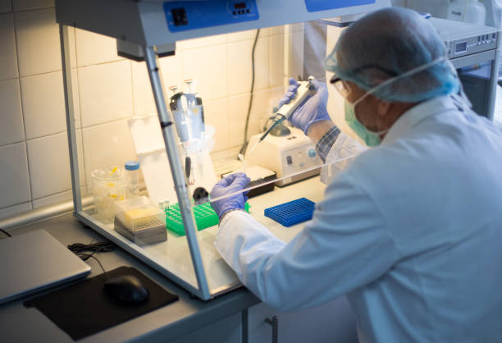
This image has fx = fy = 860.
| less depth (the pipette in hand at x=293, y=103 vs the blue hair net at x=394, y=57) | blue hair net |
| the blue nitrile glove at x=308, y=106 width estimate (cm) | 12.0 |
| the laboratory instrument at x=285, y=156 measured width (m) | 0.194 |
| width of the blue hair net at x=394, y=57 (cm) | 23.9 |
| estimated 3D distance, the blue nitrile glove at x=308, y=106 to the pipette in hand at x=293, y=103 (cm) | 4.1 |
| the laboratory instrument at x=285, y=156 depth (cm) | 218.5 |
